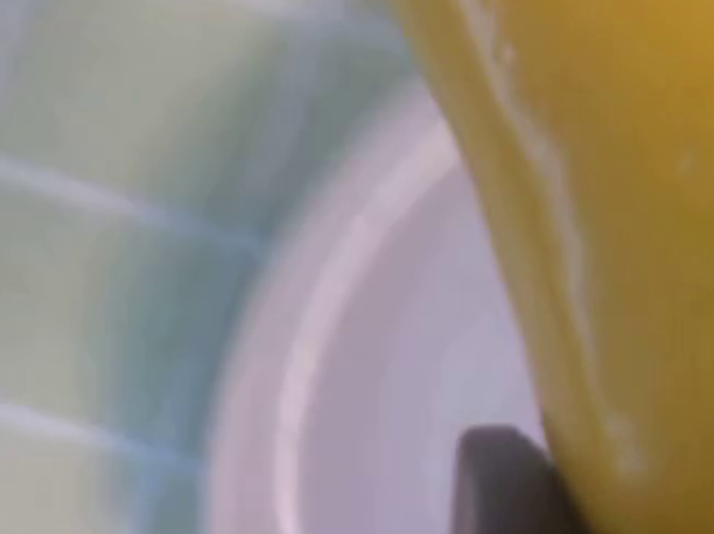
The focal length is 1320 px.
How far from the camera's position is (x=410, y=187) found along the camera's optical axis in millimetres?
222

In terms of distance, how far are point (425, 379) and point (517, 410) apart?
0.016 meters

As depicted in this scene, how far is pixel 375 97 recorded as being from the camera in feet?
0.734

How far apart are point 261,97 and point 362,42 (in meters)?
0.019

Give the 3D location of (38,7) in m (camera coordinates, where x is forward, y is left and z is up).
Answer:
(0.220, 0.053, 0.044)

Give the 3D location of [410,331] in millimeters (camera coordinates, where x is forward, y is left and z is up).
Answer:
(226, -9, -11)

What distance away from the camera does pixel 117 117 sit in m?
0.223

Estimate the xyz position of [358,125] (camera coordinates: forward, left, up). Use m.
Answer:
(0.225, 0.000, 0.024)

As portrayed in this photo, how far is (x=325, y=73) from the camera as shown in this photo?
0.222 metres

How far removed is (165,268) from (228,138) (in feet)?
0.081

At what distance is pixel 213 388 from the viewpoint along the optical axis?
0.227 m

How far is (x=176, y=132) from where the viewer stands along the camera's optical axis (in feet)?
0.734

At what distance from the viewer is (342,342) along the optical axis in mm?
226

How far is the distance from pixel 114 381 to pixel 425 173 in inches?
2.52

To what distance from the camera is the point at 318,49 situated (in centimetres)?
22.2

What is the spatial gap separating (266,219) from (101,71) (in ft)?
0.123

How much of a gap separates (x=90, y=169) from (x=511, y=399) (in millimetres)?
82

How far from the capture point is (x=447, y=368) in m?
0.227
